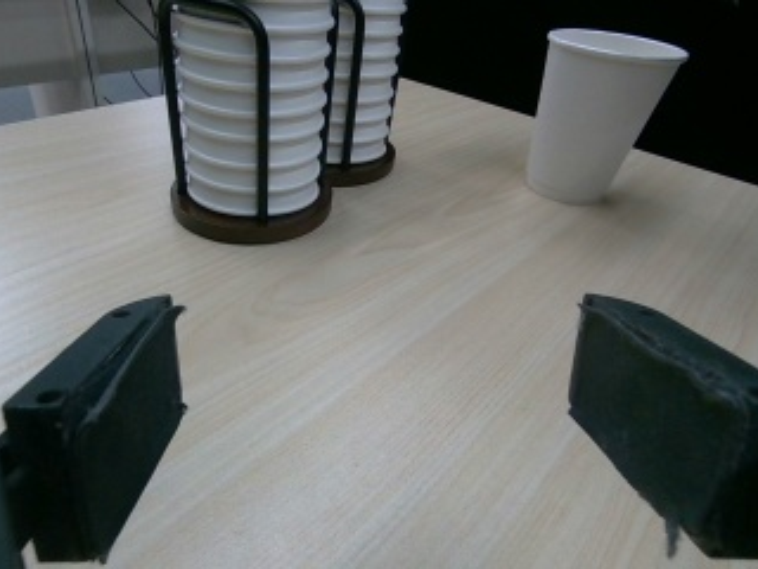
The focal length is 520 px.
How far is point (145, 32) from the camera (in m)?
1.53
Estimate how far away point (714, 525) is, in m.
0.07
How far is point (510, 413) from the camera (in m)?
0.22
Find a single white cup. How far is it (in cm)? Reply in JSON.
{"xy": [598, 112], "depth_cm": 34.3}
